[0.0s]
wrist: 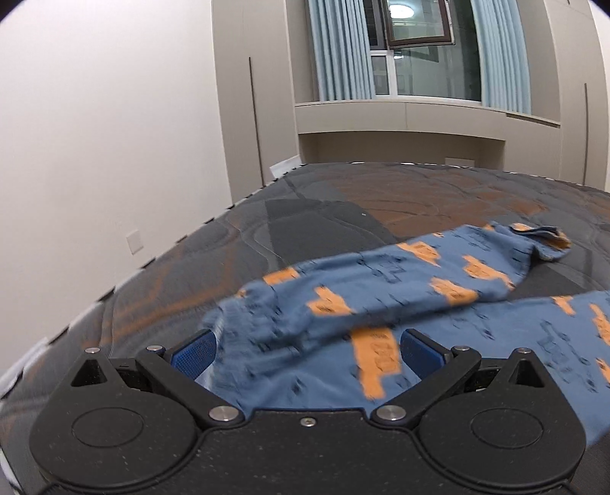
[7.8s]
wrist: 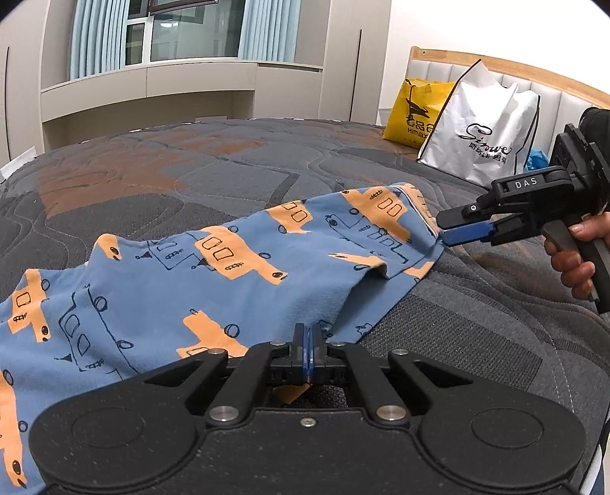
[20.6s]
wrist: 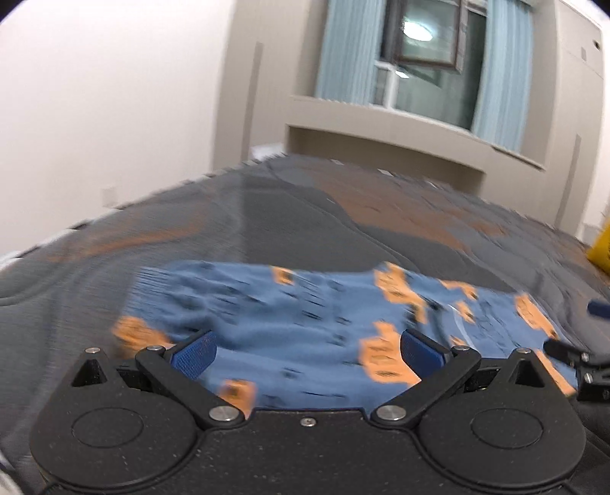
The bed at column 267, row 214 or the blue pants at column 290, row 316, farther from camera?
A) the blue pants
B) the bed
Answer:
B
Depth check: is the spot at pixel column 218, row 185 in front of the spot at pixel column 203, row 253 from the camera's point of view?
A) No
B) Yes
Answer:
A
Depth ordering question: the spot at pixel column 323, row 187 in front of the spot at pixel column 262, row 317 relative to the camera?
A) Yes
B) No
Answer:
B
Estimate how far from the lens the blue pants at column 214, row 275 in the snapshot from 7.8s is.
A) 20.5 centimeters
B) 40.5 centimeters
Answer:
A
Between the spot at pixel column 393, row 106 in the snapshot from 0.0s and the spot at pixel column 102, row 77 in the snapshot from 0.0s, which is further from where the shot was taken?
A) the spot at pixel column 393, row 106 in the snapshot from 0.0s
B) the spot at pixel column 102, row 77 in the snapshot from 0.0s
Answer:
A
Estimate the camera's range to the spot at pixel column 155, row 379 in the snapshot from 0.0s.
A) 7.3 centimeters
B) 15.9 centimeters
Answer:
A
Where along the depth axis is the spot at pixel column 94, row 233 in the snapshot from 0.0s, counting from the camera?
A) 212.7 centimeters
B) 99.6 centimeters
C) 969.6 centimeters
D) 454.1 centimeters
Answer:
B
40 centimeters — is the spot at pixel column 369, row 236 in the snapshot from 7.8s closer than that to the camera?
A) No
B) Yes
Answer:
B
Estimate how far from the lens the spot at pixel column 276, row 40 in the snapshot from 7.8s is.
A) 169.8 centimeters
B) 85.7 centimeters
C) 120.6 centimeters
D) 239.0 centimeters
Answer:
A
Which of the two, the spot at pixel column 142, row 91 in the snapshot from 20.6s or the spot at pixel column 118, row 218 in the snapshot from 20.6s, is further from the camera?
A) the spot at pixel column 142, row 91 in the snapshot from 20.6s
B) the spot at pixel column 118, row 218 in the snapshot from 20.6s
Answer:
A
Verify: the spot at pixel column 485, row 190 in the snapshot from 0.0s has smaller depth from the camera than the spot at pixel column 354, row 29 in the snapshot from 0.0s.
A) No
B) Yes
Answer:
B
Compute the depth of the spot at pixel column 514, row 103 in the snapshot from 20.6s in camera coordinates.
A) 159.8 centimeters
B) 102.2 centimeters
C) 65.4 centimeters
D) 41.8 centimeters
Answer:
A
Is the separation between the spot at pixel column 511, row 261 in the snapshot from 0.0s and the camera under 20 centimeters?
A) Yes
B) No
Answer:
B
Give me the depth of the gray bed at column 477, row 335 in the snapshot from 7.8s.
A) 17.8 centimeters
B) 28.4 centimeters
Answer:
A
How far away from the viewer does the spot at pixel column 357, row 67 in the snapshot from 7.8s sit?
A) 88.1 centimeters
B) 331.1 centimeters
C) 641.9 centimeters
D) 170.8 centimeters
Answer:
D
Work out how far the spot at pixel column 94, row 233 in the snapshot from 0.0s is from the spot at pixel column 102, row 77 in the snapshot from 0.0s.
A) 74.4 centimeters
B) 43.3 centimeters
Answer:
A
